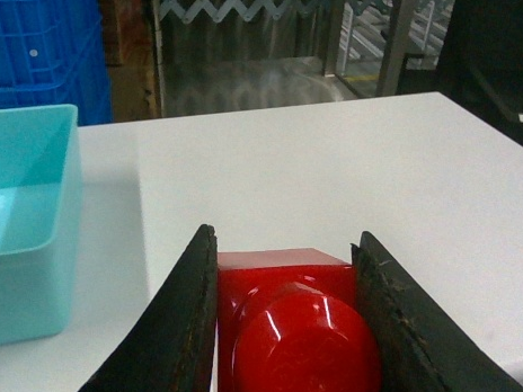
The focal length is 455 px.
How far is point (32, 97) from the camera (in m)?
0.686
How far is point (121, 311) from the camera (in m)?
0.391
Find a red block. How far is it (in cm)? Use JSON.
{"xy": [293, 340], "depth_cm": 7.4}
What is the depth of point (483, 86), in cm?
115.8
